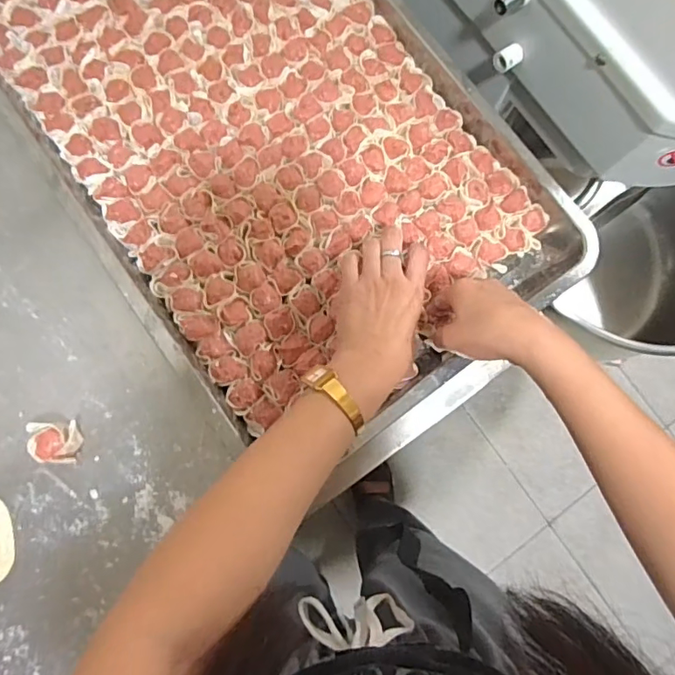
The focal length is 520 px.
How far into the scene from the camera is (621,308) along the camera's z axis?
1046mm

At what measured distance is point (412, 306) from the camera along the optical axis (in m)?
0.428

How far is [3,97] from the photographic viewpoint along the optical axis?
483 mm

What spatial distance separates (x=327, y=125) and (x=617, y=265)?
770mm

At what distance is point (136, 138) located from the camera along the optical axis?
49.7cm

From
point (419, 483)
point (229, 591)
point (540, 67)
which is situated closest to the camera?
point (229, 591)

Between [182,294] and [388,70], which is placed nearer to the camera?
[182,294]

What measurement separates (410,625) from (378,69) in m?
0.510

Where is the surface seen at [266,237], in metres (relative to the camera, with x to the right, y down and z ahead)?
(-0.067, -0.095, 0.492)

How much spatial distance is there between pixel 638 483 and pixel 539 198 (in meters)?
0.305

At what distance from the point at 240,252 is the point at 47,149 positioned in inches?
7.81

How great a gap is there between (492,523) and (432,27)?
106.4cm

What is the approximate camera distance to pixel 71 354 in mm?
494

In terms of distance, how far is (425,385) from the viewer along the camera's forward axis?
1.519 ft

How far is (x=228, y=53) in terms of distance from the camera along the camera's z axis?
0.522 meters

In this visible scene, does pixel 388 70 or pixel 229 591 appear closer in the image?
pixel 229 591

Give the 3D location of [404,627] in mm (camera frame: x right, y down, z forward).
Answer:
(51, 220, 404)

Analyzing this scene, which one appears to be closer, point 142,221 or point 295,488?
point 295,488

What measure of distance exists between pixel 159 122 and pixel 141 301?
0.184 metres

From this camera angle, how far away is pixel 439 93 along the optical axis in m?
0.538

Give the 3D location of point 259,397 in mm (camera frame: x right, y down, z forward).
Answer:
(-69, 52, 465)

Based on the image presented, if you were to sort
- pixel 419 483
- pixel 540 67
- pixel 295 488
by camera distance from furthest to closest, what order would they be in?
pixel 419 483 → pixel 540 67 → pixel 295 488

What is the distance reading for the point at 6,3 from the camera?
50.8cm
